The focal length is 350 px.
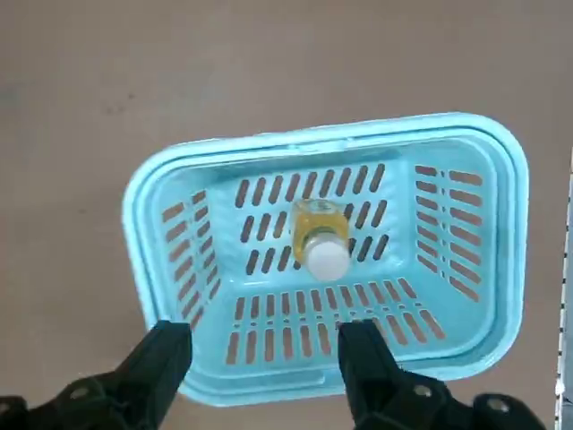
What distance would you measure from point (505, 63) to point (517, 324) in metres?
0.317

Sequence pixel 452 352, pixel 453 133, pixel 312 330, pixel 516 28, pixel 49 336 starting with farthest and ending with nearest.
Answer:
pixel 49 336 > pixel 516 28 > pixel 312 330 > pixel 452 352 > pixel 453 133

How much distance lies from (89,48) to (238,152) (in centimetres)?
28.5

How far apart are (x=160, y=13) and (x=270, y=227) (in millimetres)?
285

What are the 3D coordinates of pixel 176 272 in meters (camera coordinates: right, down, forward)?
(-0.105, 0.050, 0.322)

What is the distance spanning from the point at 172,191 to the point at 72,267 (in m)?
0.264

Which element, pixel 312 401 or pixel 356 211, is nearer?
pixel 356 211

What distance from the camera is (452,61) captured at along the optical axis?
1.380 ft

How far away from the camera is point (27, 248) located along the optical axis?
1.505 ft

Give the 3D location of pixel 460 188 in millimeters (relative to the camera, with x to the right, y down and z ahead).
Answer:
(166, -29, 335)

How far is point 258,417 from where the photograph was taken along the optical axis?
20.88 inches

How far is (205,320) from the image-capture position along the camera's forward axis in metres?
0.377

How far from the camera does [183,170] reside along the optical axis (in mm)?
277

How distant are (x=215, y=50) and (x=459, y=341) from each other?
0.412 meters

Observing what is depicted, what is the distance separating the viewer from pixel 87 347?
0.494 meters

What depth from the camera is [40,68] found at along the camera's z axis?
408mm

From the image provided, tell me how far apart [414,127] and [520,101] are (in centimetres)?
27.6

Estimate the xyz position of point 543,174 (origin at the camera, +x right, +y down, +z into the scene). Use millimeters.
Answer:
(337, -59, 455)

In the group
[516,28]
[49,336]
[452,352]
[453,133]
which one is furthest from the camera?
[49,336]

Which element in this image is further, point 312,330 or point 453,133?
point 312,330

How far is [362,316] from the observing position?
0.391 m

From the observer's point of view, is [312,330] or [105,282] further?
[105,282]

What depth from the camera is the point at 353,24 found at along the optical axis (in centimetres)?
40.8
